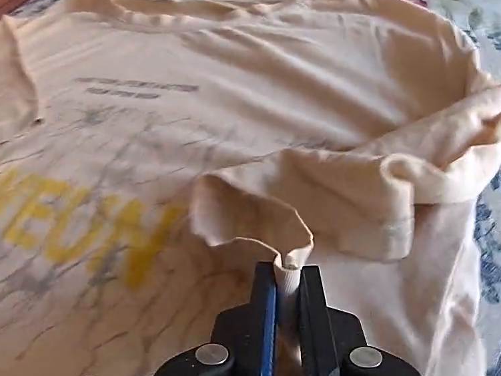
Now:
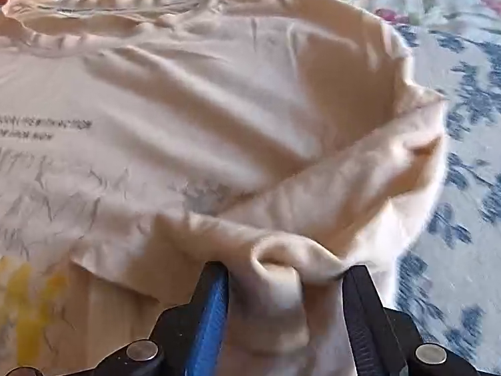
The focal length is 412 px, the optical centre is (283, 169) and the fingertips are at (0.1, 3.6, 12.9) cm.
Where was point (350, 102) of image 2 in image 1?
[429, 83]
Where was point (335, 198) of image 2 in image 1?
[427, 149]
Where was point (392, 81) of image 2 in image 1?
[465, 68]
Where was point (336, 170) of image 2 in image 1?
[426, 129]
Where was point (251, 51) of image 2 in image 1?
[340, 39]
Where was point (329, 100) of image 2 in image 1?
[411, 81]
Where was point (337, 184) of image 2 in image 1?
[428, 139]
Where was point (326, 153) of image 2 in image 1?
[412, 120]
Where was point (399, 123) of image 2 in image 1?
[473, 98]
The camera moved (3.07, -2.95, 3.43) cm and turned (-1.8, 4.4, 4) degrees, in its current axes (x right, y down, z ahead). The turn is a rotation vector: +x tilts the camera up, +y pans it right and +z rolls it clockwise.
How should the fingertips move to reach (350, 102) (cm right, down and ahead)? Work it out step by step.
In image 1: (429, 83)
Lens distortion: too large to triangulate
Depth ≈ 19.9 cm
Right of the camera = (x − centre x) × depth ÷ focal length = (350 − 283) × 19.9 ÷ 412 = 3.2 cm
Down from the camera = (y − centre y) × depth ÷ focal length = (102 − 169) × 19.9 ÷ 412 = -3.2 cm
Offset = (right, down, depth) − fingertips = (3.2, -3.2, 19.9) − (0.1, 3.6, 12.9) = (3.1, -6.8, 7.0) cm
Would closing now pinch that exact spot? no
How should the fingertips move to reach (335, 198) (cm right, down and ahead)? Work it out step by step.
In image 1: (427, 149)
Lens distortion: small
Without the rotation = (427, 149) rotated by (1.8, -4.4, -4) degrees = (391, 128)
Disparity in y = 128 − 198 = -70 px
Pixels from centre = 128 − 169 = -41 px
Depth = (focal length × move down − pixels from centre × move ahead) ÷ disparity = (412 × (-2.95) − (-41) × 3.43) ÷ (-70) = (-1215.4 − (-140.63)) ÷ (-70) = -1074.77 ÷ (-70) = 15.4 cm
Right of the camera = (x − centre x) × depth ÷ focal length = (335 − 283) × 15.4 ÷ 412 = 1.9 cm
Down from the camera = (y − centre y) × depth ÷ focal length = (198 − 169) × 15.4 ÷ 412 = 1.1 cm
Offset = (right, down, depth) − fingertips = (1.9, 1.1, 15.4) − (0.1, 3.6, 12.9) = (1.8, -2.5, 2.5) cm
Would closing now pinch that exact spot? no
